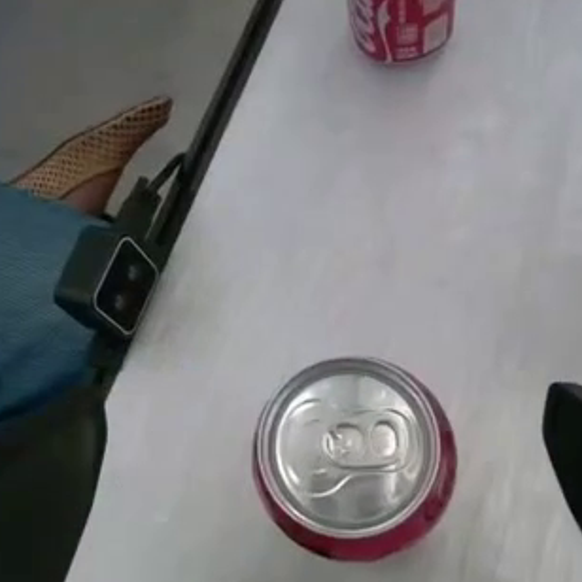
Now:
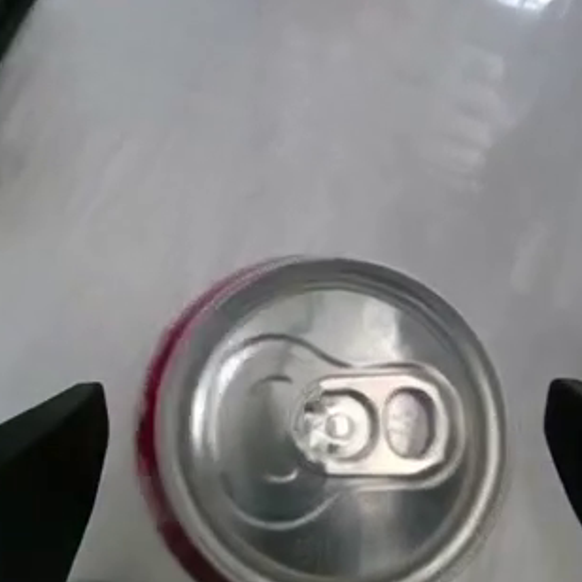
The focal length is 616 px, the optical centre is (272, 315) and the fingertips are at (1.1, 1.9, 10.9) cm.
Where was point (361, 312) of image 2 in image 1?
[358, 384]
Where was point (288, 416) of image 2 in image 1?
[320, 439]
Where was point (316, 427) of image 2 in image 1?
[334, 443]
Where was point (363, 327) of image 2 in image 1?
[358, 392]
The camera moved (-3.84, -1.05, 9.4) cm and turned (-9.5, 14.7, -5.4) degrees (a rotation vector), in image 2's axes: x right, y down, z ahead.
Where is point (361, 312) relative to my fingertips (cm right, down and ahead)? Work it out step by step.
Match in image 1: (358, 384)
Lens distortion: small
With the camera's turn undone = (358, 384) rotated by (9.5, -14.7, 5.4) degrees = (197, 281)
Shift in x = 197 - 361 = -164 px
Pixels from centre = 197 - 272 = -75 px
Depth = (focal length × move right - pixels from centre × move ahead) / shift = (616 × (-3.84) - (-75) × 9.4) / (-164) = (-2365.44 - (-705)) / (-164) = -1660.44 / (-164) = 10.1 cm
Right of the camera = (x - centre x) × depth / focal length = (361 - 272) × 10.1 / 616 = 1.5 cm
Down from the camera = (y - centre y) × depth / focal length = (312 - 315) × 10.1 / 616 = 0.0 cm
From the fingertips = (right, down, depth) - fingertips = (1.5, 0.0, 10.1) - (1.1, 1.9, 10.9) = (0.4, -1.9, -0.8) cm
Between the fingers? no
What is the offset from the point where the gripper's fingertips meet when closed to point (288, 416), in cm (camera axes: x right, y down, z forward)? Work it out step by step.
Match in image 1: (320, 439)
Lens distortion: small
With the camera's turn undone = (320, 439) rotated by (9.5, -14.7, 5.4) degrees = (154, 332)
Shift in x = 154 - 288 = -134 px
Pixels from centre = 154 - 272 = -118 px
Depth = (focal length × move right - pixels from centre × move ahead) / shift = (616 × (-3.84) - (-118) × 9.4) / (-134) = (-2365.44 - (-1109.2)) / (-134) = -1256.24 / (-134) = 9.4 cm
Right of the camera = (x - centre x) × depth / focal length = (288 - 272) × 9.4 / 616 = 0.2 cm
Down from the camera = (y - centre y) × depth / focal length = (416 - 315) × 9.4 / 616 = 1.5 cm
From the fingertips = (right, down, depth) - fingertips = (0.2, 1.5, 9.4) - (1.1, 1.9, 10.9) = (-0.9, -0.4, -1.5) cm
Between the fingers? yes
